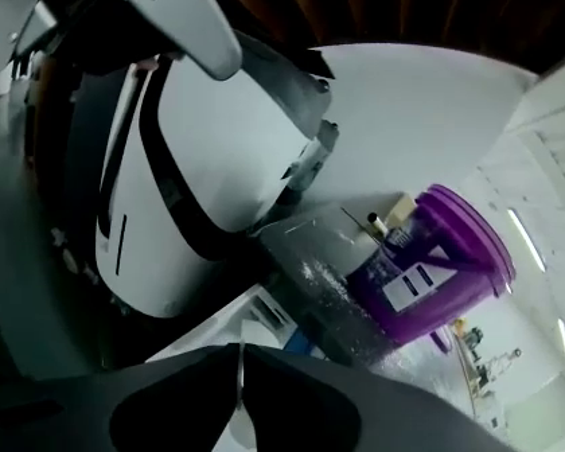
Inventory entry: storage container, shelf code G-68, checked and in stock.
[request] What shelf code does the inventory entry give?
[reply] G-68
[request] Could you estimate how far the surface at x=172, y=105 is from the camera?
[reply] ~12.5 inches
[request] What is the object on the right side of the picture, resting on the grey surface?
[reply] a purple bucket
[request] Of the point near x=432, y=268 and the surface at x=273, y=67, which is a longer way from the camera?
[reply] the surface at x=273, y=67
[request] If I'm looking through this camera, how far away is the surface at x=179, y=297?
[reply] ~21.0 inches
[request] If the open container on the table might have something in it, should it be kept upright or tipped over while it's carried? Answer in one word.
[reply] Upright
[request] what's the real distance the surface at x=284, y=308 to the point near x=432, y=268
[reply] ~6.4 inches
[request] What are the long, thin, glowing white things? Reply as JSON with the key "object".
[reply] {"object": "ceiling lights"}
